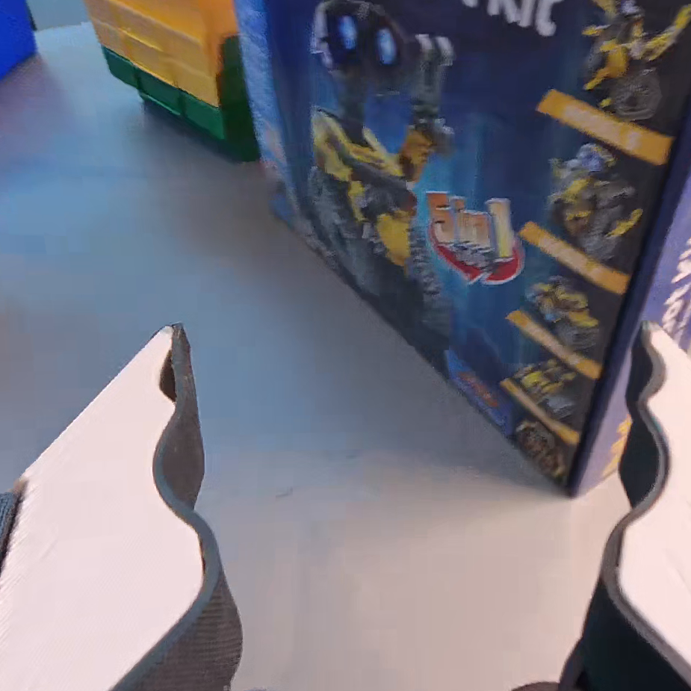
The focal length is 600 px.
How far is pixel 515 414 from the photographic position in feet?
0.940

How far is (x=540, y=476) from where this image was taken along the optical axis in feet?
0.947

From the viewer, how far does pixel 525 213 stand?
220mm

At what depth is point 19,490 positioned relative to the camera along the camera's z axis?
92 millimetres

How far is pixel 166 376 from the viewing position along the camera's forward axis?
0.381 ft

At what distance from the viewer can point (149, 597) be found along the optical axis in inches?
2.84

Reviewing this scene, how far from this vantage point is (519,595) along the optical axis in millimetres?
246

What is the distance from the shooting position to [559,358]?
9.32 inches
